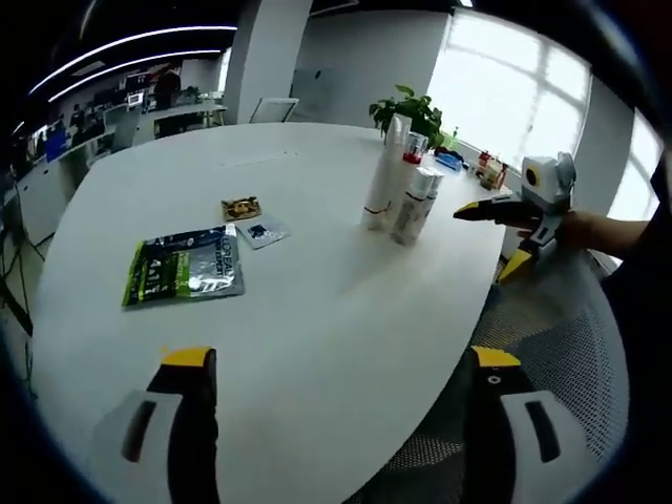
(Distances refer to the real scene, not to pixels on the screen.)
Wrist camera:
Measure the straight-line distance from pixel 211,297 to pixel 438,309.
Answer: ~10.6 inches
Estimate the distance between the camera and pixel 227,225.
Answer: Somewhere near 11.6 inches.
Who's farther from the camera here, pixel 310,121 or pixel 211,297?
Answer: That's pixel 310,121.
what's the gap in depth from pixel 438,309 to pixel 202,185
Answer: Pixel 202,185 is farther by 4.5 inches.
Of pixel 303,438 and pixel 252,249, which one is farther from the camera?
Answer: Probably pixel 252,249.
